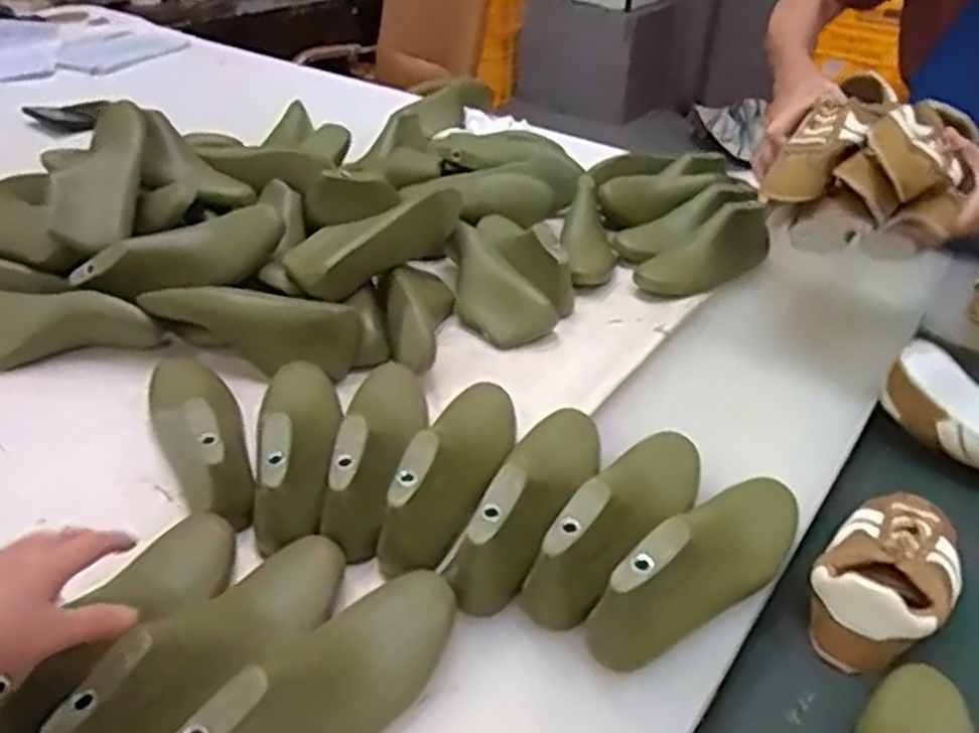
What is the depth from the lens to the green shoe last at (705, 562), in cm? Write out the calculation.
Edge pixels: (586, 642), (797, 501)
Physical size across the view ≈ 20.6 cm
Size in the image = sqrt((797 - 586)^2 + (642 - 501)^2) = 254 px
Focal length ≈ 800 px
Distance from the camera = focal length * physical size / size in the image = 800 * 20.6 / 254 = 64.9 cm
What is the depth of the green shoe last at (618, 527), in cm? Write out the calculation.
Edge pixels: (689, 440), (526, 612)
Physical size across the view ≈ 20.3 cm
Size in the image = sqrt((689 - 526)^2 + (612 - 440)^2) = 237 px
Distance from the camera = focal length * physical size / size in the image = 800 * 20.3 / 237 = 68.5 cm
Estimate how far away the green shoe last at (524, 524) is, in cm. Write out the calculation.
Edge pixels: (585, 415), (458, 606)
Physical size across the view ≈ 20.0 cm
Size in the image = sqrt((585 - 458)^2 + (606 - 415)^2) = 229 px
Distance from the camera = focal length * physical size / size in the image = 800 * 20.0 / 229 = 69.9 cm
